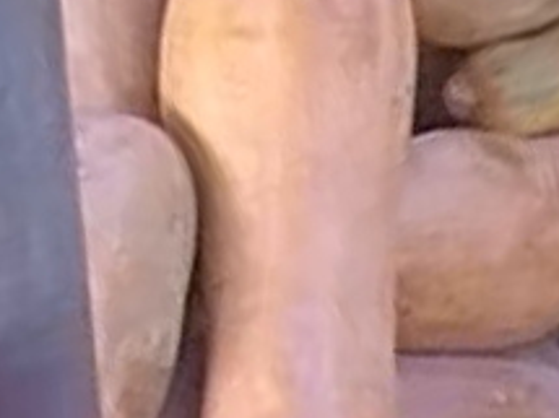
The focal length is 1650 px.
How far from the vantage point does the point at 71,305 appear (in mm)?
334

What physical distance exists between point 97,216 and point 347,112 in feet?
0.423

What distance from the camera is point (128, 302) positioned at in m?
0.741

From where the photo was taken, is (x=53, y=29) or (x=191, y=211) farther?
(x=191, y=211)

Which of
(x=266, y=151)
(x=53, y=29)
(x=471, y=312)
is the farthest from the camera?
(x=471, y=312)

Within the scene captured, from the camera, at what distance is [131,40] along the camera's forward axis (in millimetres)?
879

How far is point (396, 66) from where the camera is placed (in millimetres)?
797

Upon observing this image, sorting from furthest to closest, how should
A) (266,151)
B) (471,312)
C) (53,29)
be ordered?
(471,312), (266,151), (53,29)

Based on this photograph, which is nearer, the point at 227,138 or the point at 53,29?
the point at 53,29

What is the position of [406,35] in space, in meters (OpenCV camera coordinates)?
(0.062, -0.085, 0.808)

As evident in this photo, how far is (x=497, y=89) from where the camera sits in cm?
99.5

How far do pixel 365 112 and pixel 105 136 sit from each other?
12.3 centimetres

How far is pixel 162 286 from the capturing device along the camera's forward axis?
2.502 feet

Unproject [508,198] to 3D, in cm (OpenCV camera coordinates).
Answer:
(12.8, -0.6, 91.9)

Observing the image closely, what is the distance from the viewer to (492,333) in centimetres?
92.7

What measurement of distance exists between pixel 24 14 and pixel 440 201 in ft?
2.014

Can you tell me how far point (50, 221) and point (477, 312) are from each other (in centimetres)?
60.8

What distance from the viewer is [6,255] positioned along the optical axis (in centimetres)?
31.4

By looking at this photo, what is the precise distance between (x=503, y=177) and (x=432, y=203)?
63 mm

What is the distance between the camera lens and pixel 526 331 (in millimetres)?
946

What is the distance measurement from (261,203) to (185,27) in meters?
0.099

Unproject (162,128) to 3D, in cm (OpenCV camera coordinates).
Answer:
(-5.7, -3.9, 80.7)

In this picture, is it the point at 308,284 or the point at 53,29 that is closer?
the point at 53,29
